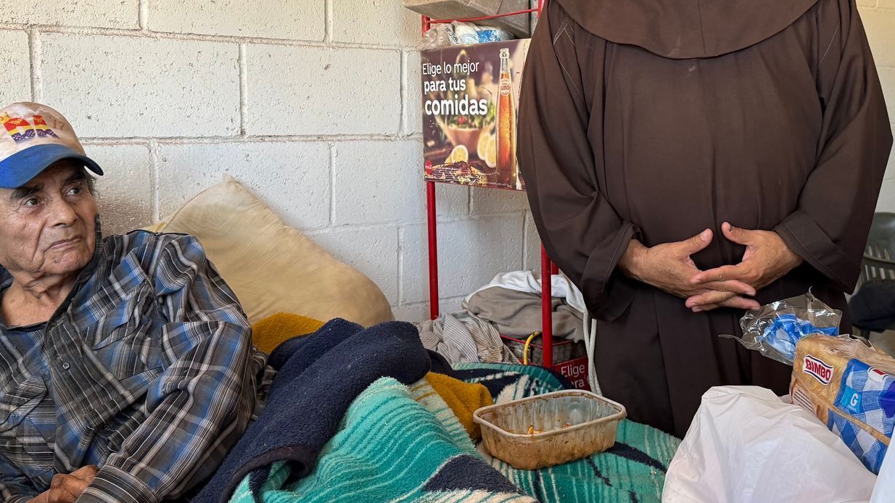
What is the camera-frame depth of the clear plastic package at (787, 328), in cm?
121.7
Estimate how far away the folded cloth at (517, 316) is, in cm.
250.0
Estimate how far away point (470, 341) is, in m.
2.406
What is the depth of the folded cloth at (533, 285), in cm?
255.9
